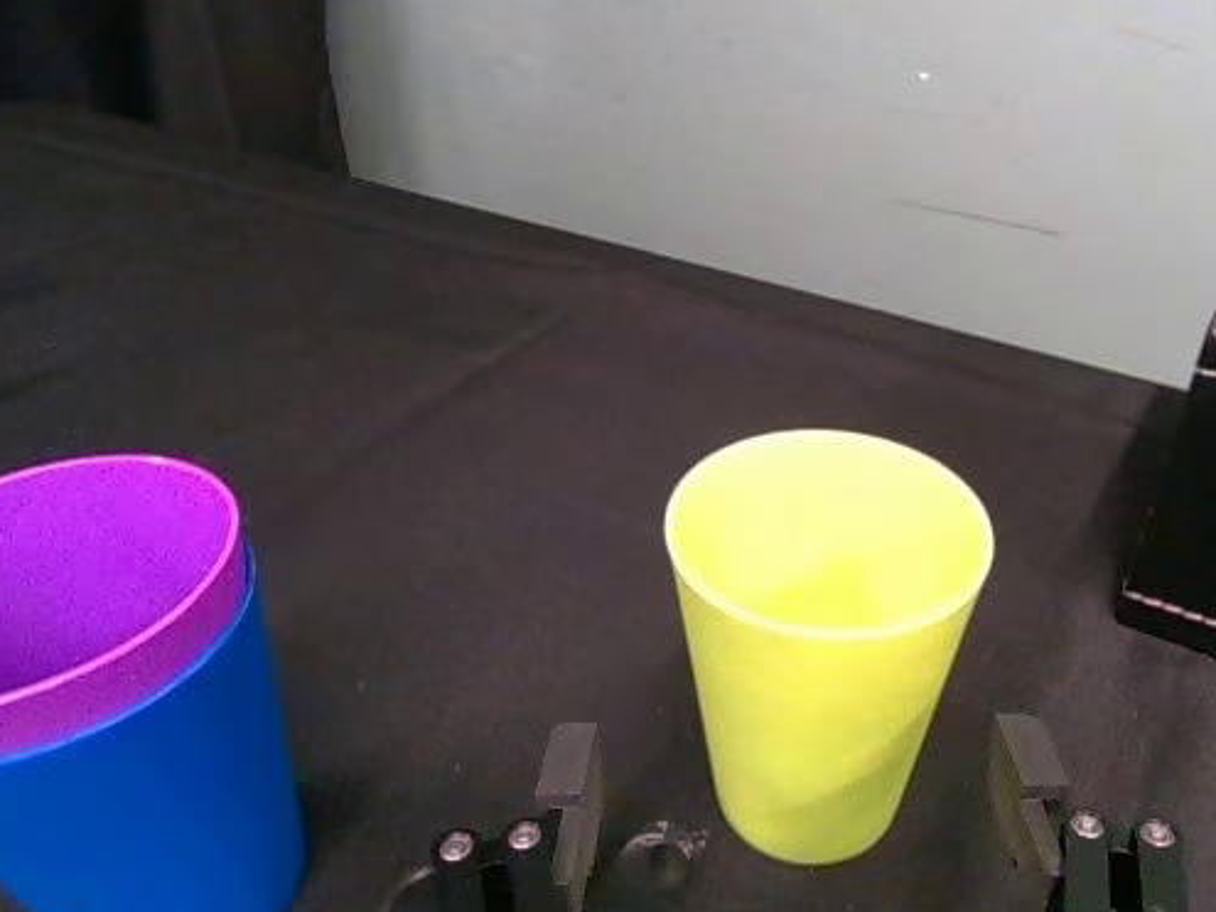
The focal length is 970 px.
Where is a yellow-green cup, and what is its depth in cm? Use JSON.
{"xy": [824, 662], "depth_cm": 16.7}
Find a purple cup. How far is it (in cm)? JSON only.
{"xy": [74, 578], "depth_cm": 19.1}
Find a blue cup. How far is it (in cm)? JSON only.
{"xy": [124, 846], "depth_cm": 16.1}
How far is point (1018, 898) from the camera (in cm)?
21.0
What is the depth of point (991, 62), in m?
0.612
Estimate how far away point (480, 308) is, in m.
0.445
